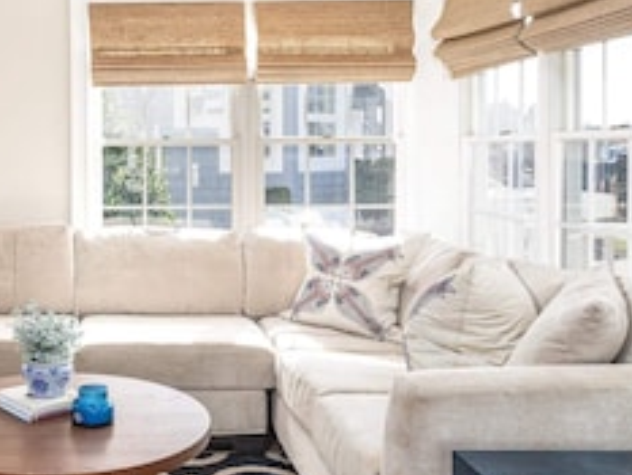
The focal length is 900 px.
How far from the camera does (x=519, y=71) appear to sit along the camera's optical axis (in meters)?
4.29

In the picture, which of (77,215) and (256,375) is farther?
(77,215)

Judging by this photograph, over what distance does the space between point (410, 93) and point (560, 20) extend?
1.52m

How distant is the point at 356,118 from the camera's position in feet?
16.5

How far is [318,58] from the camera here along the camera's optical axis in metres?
4.77

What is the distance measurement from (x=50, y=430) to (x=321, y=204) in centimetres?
270

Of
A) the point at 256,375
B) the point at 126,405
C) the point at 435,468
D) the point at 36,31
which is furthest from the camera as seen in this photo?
the point at 36,31

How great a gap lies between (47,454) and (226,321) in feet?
6.31

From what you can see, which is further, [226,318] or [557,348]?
[226,318]

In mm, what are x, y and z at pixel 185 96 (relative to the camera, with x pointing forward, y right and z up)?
(4831, -710, 769)

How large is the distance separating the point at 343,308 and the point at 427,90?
147 cm

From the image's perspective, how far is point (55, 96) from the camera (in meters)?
4.55

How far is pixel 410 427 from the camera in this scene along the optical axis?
2.28 m

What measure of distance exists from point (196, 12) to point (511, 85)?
158cm

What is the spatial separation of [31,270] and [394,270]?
67.4 inches

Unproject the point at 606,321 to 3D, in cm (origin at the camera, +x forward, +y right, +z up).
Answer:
(253, 71, -21)

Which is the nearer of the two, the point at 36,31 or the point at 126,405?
the point at 126,405

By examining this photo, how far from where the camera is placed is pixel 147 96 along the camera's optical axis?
4775 mm

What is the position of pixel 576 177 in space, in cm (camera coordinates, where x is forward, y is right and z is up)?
(380, 97, 24)

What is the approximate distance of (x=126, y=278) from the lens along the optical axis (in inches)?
171

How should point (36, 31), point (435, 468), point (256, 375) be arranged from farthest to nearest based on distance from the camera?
1. point (36, 31)
2. point (256, 375)
3. point (435, 468)

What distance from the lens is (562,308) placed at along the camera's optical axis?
2.64 meters

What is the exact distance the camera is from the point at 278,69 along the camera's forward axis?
472cm
